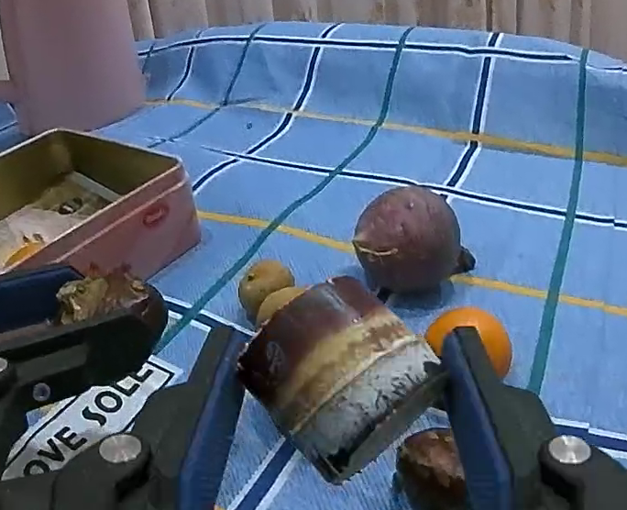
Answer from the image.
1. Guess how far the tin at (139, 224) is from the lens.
279 mm.
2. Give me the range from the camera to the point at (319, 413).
100 mm.
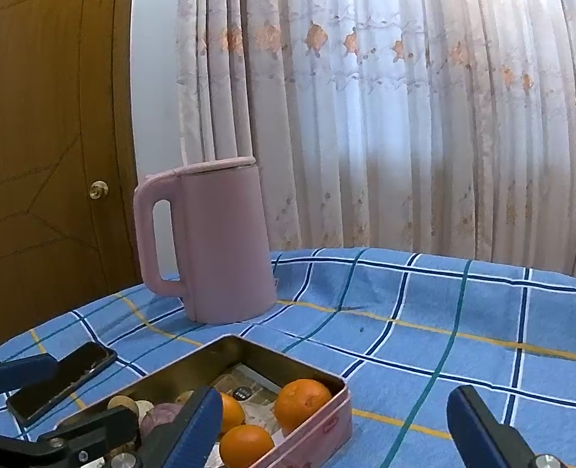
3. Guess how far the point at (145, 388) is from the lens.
271 mm.
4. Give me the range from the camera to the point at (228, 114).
1011 mm.
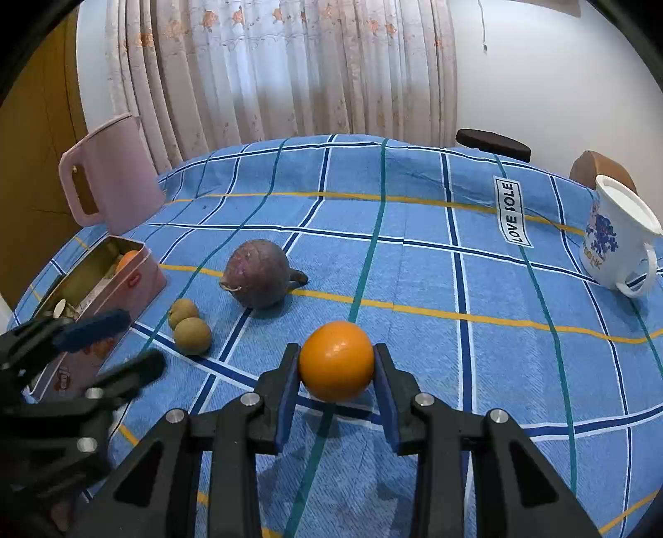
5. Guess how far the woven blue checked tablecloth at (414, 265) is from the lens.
201 mm.
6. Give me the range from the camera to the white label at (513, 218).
232 mm.
